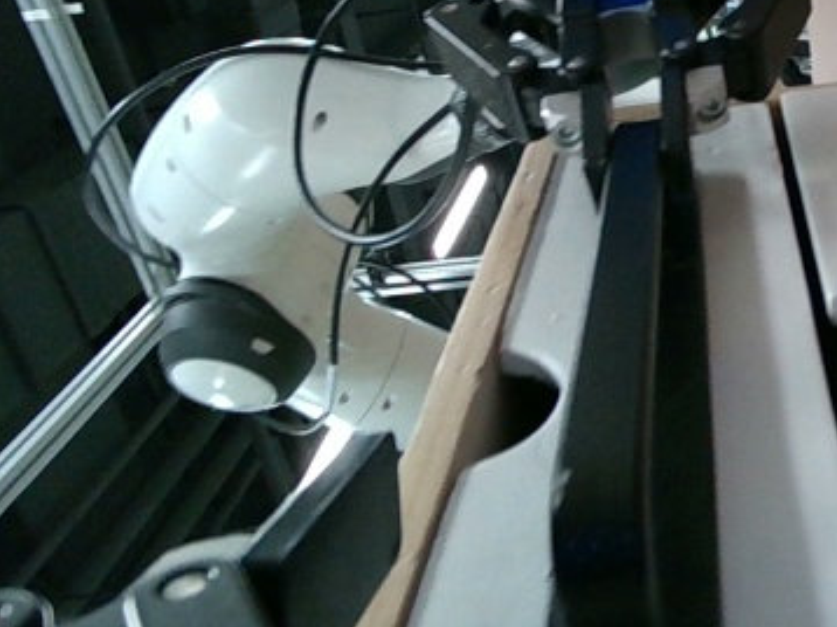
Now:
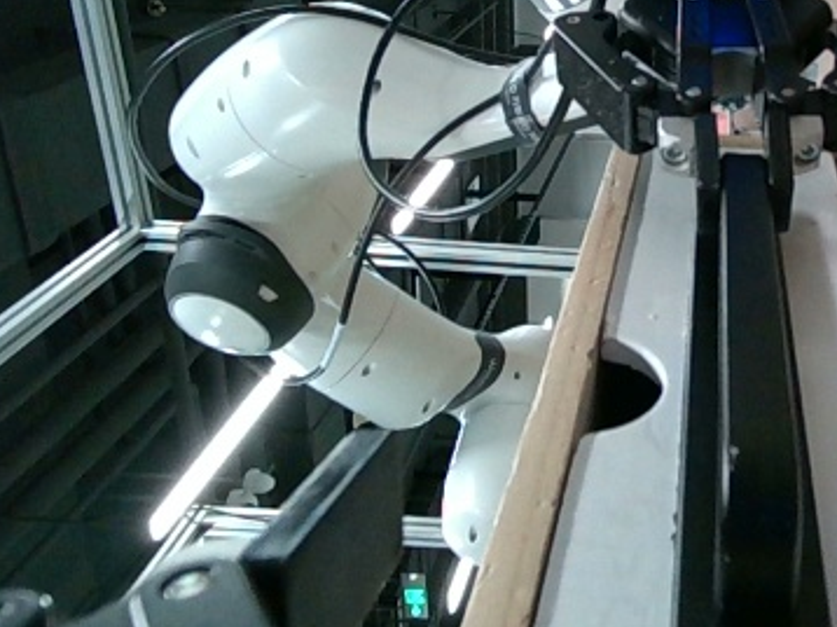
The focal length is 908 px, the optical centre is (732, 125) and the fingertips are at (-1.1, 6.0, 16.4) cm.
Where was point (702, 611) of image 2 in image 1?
out of view
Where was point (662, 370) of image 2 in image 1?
[561, 376]
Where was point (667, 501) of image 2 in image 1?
[546, 535]
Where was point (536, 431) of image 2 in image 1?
[409, 472]
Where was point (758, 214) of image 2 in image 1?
[648, 184]
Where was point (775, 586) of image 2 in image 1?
out of view
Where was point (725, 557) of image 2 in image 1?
[565, 605]
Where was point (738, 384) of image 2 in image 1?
[587, 389]
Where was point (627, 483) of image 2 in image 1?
[507, 518]
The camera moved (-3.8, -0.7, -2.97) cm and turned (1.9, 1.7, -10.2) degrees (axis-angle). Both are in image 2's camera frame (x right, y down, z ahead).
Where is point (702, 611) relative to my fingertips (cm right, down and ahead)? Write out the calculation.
Same point in image 1: out of view, so can't triangulate
Estimated depth ≈ 15.9 cm
Right of the camera = (x − centre x) × depth / focal length = (702 − 732) × 15.9 / 908 = -0.5 cm
Down from the camera = (y − centre y) × depth / focal length = (611 − 125) × 15.9 / 908 = 8.5 cm
Offset = (right, down, depth) − fingertips = (-0.5, 8.5, 15.9) − (-1.1, 6.0, 16.4) = (0.6, 2.5, -0.5) cm
Between the fingers? no
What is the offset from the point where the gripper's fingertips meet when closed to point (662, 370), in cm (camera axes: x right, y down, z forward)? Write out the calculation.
Same point in image 1: (561, 376)
Lens distortion: small
Without the rotation = (561, 376) rotated by (-1.9, -1.7, 10.2) degrees = (486, 373)
Shift in x = 486 − 662 = -176 px
Pixels from centre = 486 − 732 = -246 px
Depth = (focal length × move right − pixels from centre × move ahead) / shift = (908 × (-3.8) − (-246) × (-2.97)) / (-176) = (-3450.4 − 730.62) / (-176) = -4181.02 / (-176) = 23.8 cm
Right of the camera = (x − centre x) × depth / focal length = (662 − 732) × 23.8 / 908 = -1.8 cm
Down from the camera = (y − centre y) × depth / focal length = (370 − 125) × 23.8 / 908 = 6.4 cm
Offset = (right, down, depth) − fingertips = (-1.8, 6.4, 23.8) − (-1.1, 6.0, 16.4) = (-0.7, 0.4, 7.4) cm
Between the fingers? no
